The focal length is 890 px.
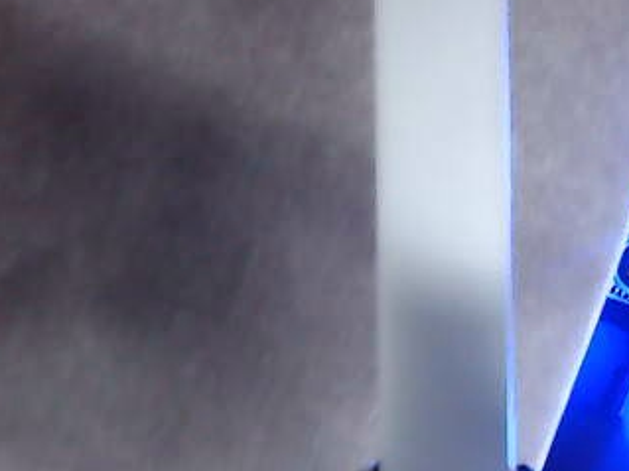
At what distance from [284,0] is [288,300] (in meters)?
0.071

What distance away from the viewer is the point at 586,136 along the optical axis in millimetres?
213

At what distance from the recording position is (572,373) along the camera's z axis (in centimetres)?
21.4

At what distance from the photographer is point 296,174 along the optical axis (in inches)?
8.67

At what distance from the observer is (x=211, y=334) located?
0.731 ft

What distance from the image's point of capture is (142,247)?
0.224m

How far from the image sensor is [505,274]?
112 mm

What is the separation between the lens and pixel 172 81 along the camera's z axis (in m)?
0.223

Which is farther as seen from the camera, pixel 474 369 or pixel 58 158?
pixel 58 158

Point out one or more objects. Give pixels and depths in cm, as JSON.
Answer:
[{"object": "cup brush", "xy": [436, 198], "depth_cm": 11.3}]

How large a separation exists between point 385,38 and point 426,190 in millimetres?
20

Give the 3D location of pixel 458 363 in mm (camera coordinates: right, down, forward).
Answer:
(18, 16, 111)

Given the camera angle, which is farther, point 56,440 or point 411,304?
point 56,440

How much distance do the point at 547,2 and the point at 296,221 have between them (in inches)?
3.13

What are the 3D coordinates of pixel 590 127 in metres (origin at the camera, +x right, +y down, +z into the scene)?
(0.066, -0.027, 0.213)

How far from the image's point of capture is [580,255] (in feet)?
0.699
